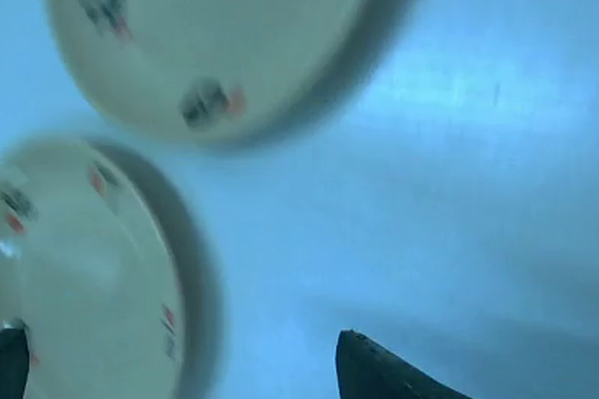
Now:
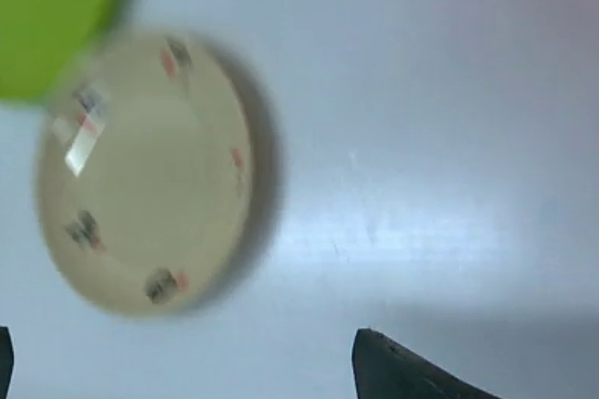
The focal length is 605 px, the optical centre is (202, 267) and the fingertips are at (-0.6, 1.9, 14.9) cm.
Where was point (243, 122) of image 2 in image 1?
out of view
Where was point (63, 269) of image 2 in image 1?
[70, 61]
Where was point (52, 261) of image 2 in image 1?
[57, 48]
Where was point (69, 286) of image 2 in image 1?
[75, 84]
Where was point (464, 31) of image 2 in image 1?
out of view
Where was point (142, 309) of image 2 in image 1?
[170, 128]
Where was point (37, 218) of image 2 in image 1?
out of view
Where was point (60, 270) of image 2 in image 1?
[66, 62]
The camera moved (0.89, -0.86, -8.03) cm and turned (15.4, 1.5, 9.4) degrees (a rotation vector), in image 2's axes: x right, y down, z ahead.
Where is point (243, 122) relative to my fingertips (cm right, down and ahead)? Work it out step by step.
In image 1: out of view, so can't triangulate
Depth: about 28.2 cm
Right of the camera = (x - centre x) * depth / focal length = (243 - 202) * 28.2 / 605 = 1.9 cm
Down from the camera = (y - centre y) * depth / focal length = (122 - 267) * 28.2 / 605 = -6.8 cm
Offset = (right, down, depth) - fingertips = (1.9, -6.8, 28.2) - (-0.6, 1.9, 14.9) = (2.5, -8.7, 13.3) cm
Between the fingers? no
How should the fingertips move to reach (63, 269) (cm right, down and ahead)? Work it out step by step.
In image 1: (70, 61)
Lens distortion: small
With the camera's turn undone = (70, 61) rotated by (-15.4, -1.5, -9.4) degrees = (42, 254)
Parallax in x = 42 - 63 = -21 px
Pixels from centre = 42 - 202 = -160 px
Depth = (focal length * move right - pixels from centre * move ahead) / parallax = (605 * 0.89 - (-160) * (-8.03)) / (-21) = (538.45 - 1284.8) / (-21) = -746.35 / (-21) = 35.5 cm
Right of the camera = (x - centre x) * depth / focal length = (63 - 202) * 35.5 / 605 = -8.2 cm
Down from the camera = (y - centre y) * depth / focal length = (269 - 267) * 35.5 / 605 = 0.1 cm
Offset = (right, down, depth) - fingertips = (-8.2, 0.1, 35.5) - (-0.6, 1.9, 14.9) = (-7.6, -1.8, 20.6) cm
Between the fingers? no
